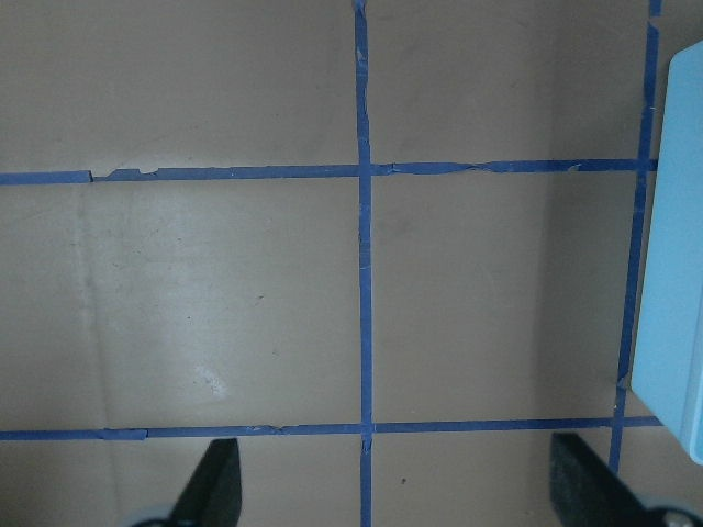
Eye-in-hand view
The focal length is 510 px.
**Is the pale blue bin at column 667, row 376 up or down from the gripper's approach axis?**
The gripper should go down.

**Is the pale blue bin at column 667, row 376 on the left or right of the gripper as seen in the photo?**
Confirmed: right.

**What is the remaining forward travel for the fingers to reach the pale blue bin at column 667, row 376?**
I'd say 25.0 centimetres.

